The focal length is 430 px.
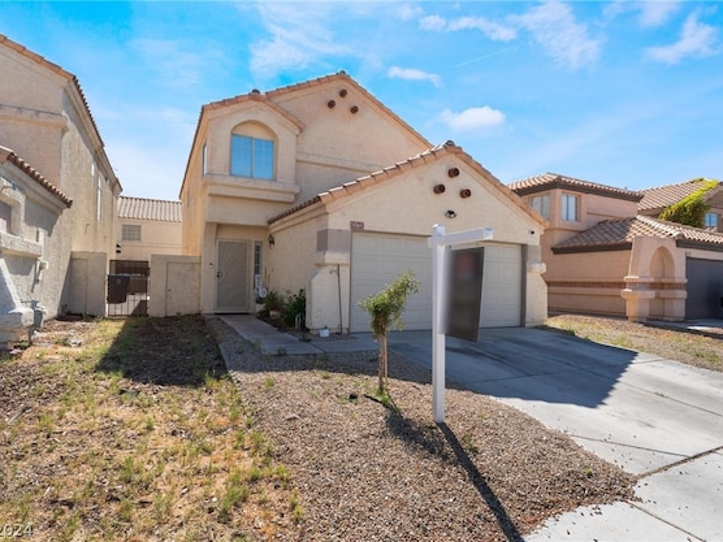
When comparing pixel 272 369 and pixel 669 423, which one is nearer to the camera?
pixel 669 423

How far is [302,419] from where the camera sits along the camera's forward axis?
15.9 ft

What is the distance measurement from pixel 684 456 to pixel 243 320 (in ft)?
36.4

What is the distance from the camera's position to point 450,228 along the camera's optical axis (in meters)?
11.5

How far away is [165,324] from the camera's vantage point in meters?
12.3

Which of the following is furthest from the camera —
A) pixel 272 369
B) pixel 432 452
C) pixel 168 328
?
pixel 168 328

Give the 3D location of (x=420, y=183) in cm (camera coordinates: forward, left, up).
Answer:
(1118, -154, 227)

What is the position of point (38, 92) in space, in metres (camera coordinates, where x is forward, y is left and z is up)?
(12.35, 9.13, 5.04)

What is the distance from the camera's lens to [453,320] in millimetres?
4635

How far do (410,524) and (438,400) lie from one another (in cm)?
185

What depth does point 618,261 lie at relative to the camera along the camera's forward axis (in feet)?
53.4

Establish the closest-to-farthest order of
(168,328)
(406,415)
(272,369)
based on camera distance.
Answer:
(406,415)
(272,369)
(168,328)

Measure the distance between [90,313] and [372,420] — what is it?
40.3 ft

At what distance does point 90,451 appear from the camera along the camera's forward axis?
4137 mm

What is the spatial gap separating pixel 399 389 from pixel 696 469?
3368 millimetres

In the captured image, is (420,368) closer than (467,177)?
Yes

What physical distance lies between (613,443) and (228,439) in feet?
13.8

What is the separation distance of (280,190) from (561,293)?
12769 millimetres

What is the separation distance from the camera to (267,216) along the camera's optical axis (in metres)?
14.2

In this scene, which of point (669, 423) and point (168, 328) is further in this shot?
point (168, 328)

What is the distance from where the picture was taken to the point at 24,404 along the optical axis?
207 inches

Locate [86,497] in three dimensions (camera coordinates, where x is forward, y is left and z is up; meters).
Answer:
(3.40, 2.14, -1.76)

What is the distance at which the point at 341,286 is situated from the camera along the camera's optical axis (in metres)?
10.3
